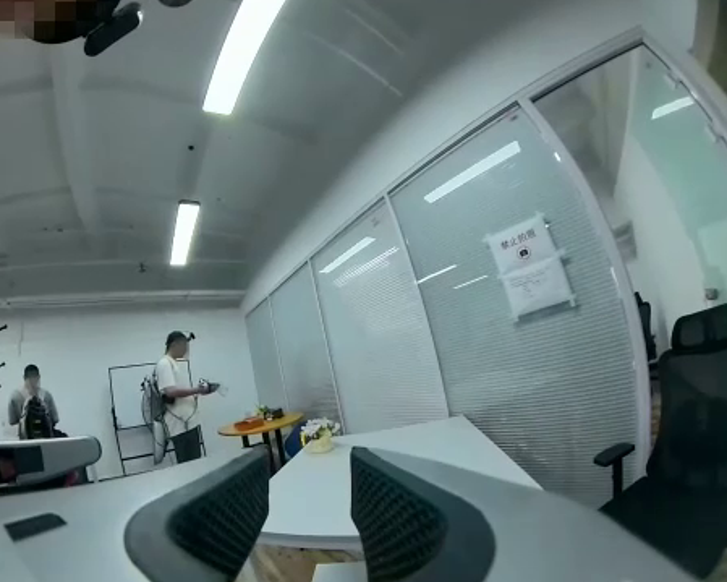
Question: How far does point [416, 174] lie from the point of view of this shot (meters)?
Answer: 1.78 m

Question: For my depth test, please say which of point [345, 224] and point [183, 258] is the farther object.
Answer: point [183, 258]

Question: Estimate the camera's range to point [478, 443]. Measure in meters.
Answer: 0.95 m

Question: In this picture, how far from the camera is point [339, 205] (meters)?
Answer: 2.39 m

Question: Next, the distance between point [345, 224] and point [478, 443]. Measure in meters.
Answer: 1.96 m

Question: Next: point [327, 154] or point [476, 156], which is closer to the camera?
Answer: point [476, 156]

